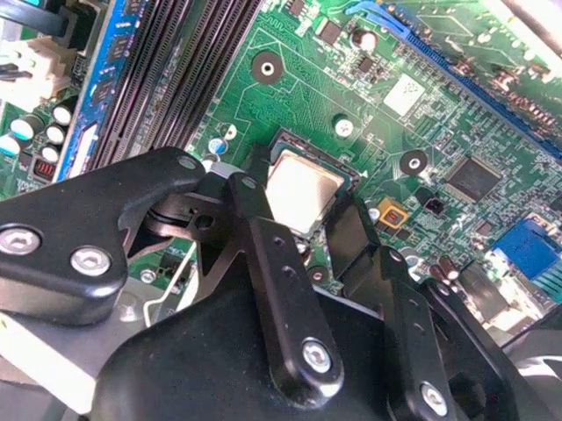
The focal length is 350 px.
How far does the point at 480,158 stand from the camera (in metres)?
0.152

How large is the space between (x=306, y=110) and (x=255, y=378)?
0.104 metres

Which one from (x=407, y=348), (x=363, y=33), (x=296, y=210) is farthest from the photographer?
(x=296, y=210)

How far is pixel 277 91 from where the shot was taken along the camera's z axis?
135mm

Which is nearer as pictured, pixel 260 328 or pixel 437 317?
pixel 260 328

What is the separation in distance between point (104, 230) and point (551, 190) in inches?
7.41

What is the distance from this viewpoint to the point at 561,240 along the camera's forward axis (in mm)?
168

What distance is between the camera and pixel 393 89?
0.136 metres

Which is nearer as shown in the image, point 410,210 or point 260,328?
point 260,328

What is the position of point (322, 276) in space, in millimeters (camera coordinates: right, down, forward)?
(23, 37, 184)

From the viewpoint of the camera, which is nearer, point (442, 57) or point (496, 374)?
point (496, 374)

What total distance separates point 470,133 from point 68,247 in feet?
0.493

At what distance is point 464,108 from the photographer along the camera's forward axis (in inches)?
5.54

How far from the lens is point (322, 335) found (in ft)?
0.231

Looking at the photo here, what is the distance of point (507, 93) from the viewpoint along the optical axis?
0.340 feet

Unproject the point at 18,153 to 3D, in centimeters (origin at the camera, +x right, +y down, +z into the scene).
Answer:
(-10.4, -2.1, 13.7)

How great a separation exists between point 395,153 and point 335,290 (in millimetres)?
82

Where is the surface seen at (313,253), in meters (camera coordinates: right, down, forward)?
(0.017, 0.023, 0.176)

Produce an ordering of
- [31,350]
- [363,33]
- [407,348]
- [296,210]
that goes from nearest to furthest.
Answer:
1. [31,350]
2. [407,348]
3. [363,33]
4. [296,210]

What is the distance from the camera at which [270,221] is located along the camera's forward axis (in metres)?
0.094

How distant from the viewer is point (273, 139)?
0.144 m

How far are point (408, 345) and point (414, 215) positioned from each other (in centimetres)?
9.5

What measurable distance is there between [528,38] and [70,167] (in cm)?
13.4
